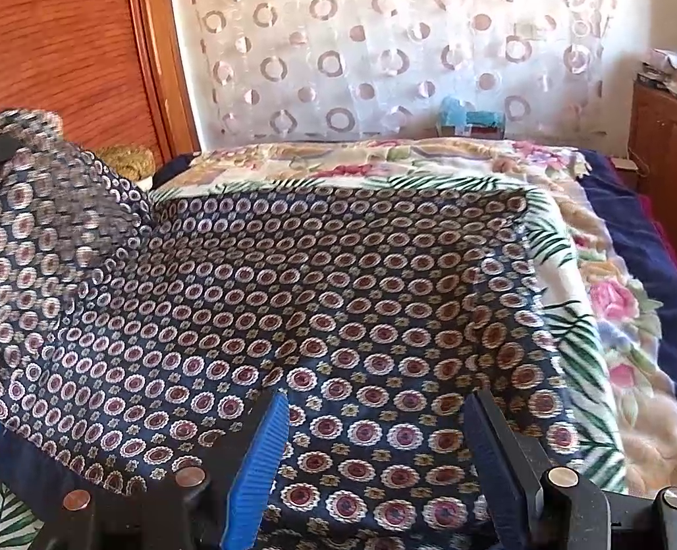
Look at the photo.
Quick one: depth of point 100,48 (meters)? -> ~0.958 meters
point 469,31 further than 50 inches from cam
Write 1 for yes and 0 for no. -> 1
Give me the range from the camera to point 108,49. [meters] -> ~0.992 meters
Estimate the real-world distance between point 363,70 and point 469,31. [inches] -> ~22.5 inches
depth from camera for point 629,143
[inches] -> ~65.5 inches
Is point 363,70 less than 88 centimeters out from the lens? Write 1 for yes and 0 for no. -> 0
